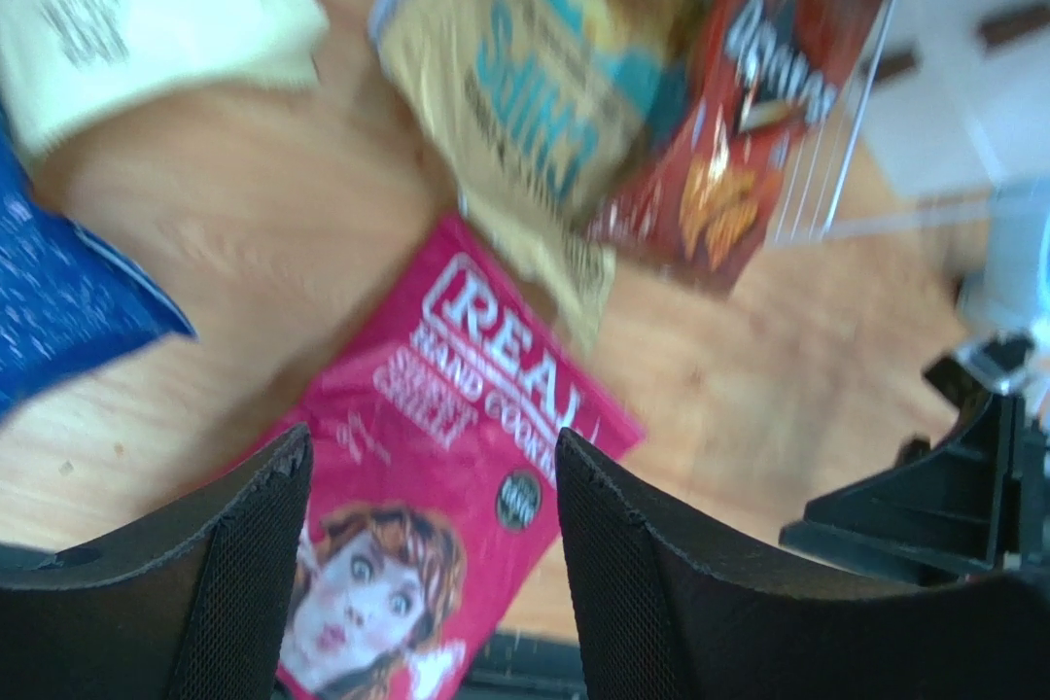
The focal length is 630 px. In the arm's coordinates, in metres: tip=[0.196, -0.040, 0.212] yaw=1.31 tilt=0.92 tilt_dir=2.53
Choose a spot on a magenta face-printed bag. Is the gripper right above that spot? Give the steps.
Magenta face-printed bag: at (442, 402)
Where the gripper would land: (275, 378)
Error right in the picture ≈ 0.078 m
Error up in the picture ≈ -0.010 m
Picture right, in the arm's axes = (cos(yaw), sin(yaw)) = (cos(1.31), sin(1.31)) = (0.258, 0.966)
Picture up, in the arm's axes = (-sin(yaw), cos(yaw)) = (-0.966, 0.258)
Move = error right × picture right + error up × picture up = 0.078 × (0.258, 0.966) + (-0.010) × (-0.966, 0.258) = (0.030, 0.073) m
Target = tip + move = (0.196, -0.040) + (0.030, 0.073) = (0.226, 0.033) m
Distance to move = √(0.030² + 0.073²) = 0.079 m
Lined up (within 0.02 m)? 0.079 ≥ 0.02, so no
